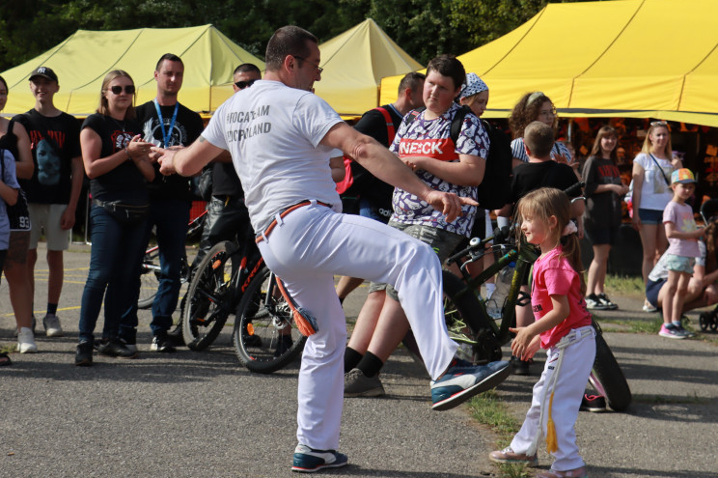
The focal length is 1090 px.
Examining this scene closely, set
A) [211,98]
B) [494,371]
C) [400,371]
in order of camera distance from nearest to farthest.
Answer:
[494,371], [400,371], [211,98]

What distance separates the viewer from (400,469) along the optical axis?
4867mm

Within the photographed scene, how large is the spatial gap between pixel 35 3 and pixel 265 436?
30925mm

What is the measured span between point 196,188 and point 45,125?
4.26 feet

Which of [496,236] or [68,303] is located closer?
[496,236]

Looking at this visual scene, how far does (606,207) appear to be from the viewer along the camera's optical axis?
1267 centimetres

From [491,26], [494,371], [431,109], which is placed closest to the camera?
[494,371]

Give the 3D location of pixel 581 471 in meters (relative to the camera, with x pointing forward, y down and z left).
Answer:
(4.72, 1.01, -0.96)

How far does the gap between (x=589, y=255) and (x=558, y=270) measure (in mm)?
3043

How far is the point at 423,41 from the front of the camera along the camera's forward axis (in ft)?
107

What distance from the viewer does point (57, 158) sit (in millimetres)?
8337

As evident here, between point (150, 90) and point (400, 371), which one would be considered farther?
point (150, 90)

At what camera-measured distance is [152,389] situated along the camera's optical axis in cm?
653

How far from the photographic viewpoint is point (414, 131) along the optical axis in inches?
253

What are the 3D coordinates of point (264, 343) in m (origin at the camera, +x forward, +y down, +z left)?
(7.46, 0.71, 0.64)

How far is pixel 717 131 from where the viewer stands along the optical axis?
61.5 feet

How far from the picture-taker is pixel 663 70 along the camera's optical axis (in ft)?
48.2

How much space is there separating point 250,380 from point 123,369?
91 cm

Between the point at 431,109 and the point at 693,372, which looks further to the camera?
the point at 693,372

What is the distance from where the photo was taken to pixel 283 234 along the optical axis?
4505 mm

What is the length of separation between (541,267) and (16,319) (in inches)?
171

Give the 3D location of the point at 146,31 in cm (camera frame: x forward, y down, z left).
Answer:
(2193, -416, 427)

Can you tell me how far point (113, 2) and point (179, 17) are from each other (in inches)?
79.3
